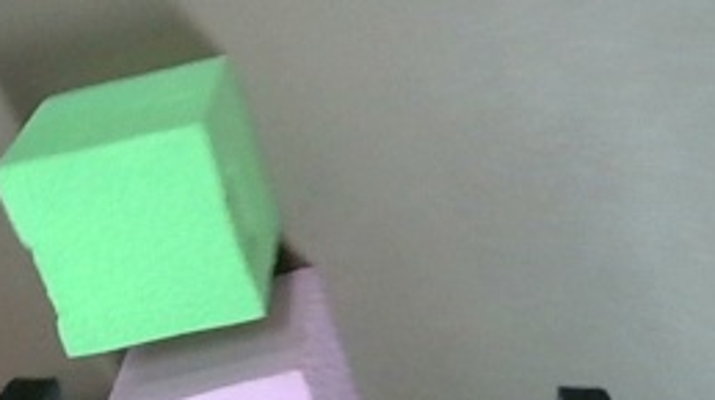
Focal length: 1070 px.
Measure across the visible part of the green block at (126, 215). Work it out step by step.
Real size ~ 7.4 cm
Edge pixels: (22, 244), (267, 176)
Size in pixels = sqrt((267 - 22)**2 + (244 - 176)**2) = 254 px
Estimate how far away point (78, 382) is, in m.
0.37
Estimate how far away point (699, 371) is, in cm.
36.6
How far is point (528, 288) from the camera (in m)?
0.36
